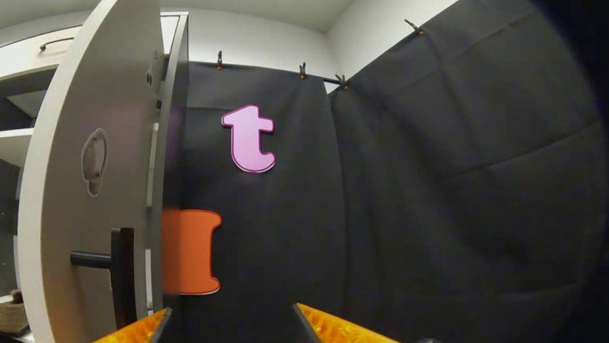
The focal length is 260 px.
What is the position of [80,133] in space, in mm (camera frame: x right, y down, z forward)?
(-130, -30, 106)

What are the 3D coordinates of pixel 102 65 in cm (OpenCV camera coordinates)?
(-13.4, -9.2, 12.4)

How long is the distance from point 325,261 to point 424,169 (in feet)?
1.52

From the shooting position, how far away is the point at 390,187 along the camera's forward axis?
0.82 metres

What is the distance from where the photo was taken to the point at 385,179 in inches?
33.37

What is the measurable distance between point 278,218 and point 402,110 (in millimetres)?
587

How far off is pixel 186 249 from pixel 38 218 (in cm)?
68.4

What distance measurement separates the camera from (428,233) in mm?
653

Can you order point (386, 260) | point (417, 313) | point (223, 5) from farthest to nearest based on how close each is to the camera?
point (223, 5) → point (386, 260) → point (417, 313)

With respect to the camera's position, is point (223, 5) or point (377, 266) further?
point (223, 5)

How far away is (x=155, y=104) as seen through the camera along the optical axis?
1.102 ft

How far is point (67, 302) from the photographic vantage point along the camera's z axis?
7.2cm

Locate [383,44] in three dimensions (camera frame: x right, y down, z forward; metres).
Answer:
(0.574, -0.901, 1.390)

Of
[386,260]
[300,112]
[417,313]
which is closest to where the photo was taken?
[417,313]

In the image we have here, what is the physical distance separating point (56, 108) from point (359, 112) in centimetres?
102.6

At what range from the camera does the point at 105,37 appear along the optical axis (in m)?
0.12

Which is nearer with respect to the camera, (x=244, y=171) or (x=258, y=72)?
(x=244, y=171)

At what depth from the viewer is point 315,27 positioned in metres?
1.97

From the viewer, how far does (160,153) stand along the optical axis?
0.32m

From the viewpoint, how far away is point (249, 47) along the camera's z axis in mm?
1557

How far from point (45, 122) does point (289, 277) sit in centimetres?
80.7

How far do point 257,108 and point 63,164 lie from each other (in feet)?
2.89

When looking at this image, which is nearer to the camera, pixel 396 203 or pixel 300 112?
pixel 396 203
